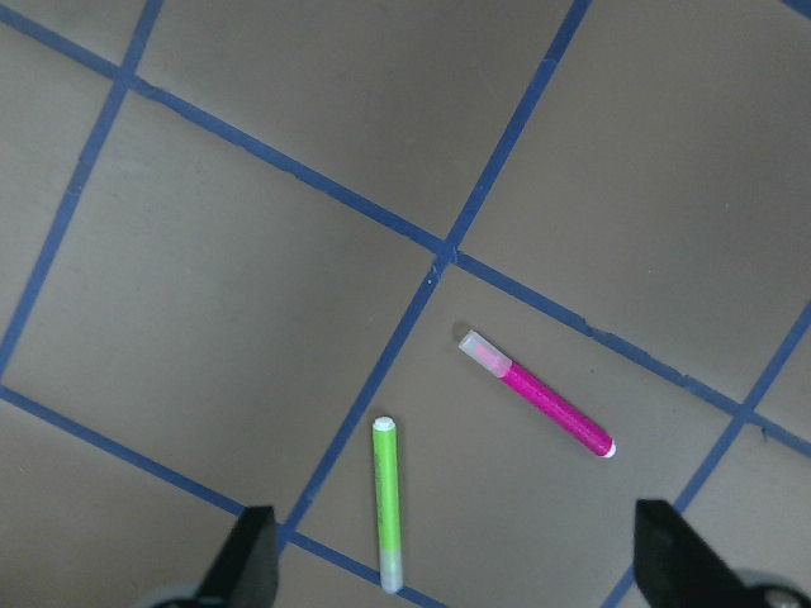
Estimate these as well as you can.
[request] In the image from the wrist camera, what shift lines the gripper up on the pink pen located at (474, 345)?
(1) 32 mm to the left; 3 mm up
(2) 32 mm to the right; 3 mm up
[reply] 2
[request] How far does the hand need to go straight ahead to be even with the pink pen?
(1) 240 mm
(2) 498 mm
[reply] 1
